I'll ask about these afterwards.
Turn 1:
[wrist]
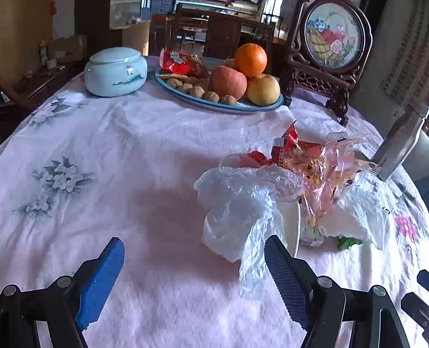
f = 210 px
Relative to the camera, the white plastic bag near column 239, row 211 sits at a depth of 168 mm.
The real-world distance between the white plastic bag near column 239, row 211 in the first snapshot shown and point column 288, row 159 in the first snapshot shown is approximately 94 mm.
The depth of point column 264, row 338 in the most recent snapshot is 140 mm.
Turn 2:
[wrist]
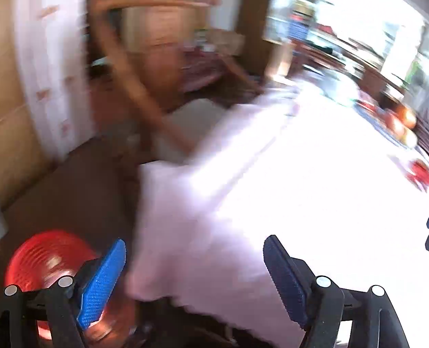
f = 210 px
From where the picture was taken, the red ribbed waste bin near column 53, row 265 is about 319 mm away.
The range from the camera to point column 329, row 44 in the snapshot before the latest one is 410 mm.
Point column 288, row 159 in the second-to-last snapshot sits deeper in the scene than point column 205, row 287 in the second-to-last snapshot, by 55 mm.
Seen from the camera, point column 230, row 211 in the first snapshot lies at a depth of 170 mm.
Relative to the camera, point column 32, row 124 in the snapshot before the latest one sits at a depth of 242 mm.
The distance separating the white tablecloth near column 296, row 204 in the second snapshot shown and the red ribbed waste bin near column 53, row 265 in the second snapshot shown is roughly 476 mm.
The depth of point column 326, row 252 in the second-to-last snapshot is 217 mm.
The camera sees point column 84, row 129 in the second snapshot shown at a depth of 1388 mm.
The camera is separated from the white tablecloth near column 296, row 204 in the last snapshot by 217 mm.
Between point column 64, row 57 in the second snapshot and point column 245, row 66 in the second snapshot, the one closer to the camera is point column 64, row 57 in the second snapshot.
